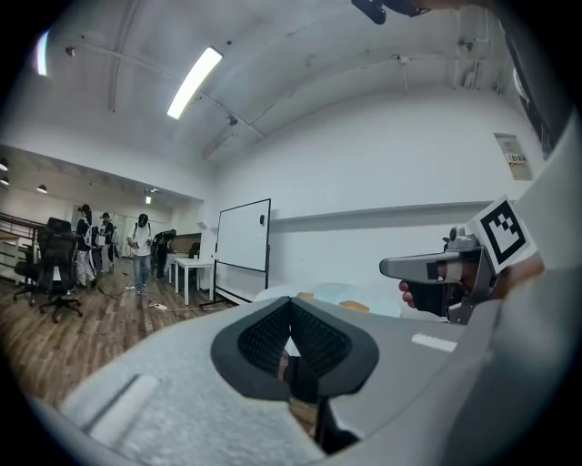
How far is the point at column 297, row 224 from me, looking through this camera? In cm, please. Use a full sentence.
The distance from the camera to the point at column 297, row 224 is 179.2cm.
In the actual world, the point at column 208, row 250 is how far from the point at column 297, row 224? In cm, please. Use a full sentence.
The straight-line distance between the point at column 208, row 250 and the point at column 297, row 224 is 234.7cm.
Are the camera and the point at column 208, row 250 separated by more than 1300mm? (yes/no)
yes
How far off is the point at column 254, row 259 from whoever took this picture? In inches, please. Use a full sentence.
The camera is separated from the point at column 254, row 259 by 67.8in.
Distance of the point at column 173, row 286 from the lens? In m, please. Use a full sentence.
In this image, the depth of the point at column 173, row 286 is roughly 2.735m.
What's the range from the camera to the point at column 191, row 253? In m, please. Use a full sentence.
The point at column 191, row 253 has a depth from the camera of 3.228m.
